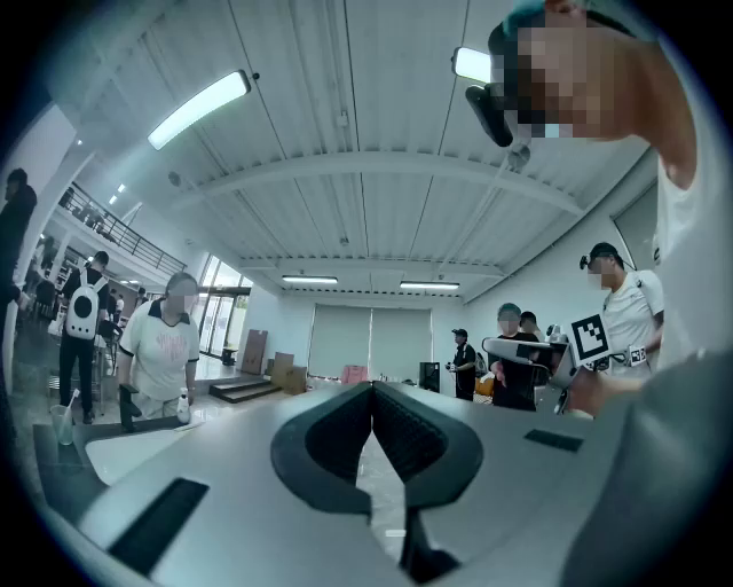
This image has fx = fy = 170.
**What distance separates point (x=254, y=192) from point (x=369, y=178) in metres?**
1.38 m

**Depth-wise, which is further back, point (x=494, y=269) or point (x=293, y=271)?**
point (x=293, y=271)

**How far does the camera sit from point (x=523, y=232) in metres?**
1.93 m

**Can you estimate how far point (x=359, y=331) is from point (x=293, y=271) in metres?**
2.36 m

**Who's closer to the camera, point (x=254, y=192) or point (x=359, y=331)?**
point (x=254, y=192)

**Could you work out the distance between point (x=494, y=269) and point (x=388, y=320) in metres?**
2.95 m

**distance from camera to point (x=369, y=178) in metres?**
1.56 m

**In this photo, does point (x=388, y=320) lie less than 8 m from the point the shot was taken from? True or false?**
true

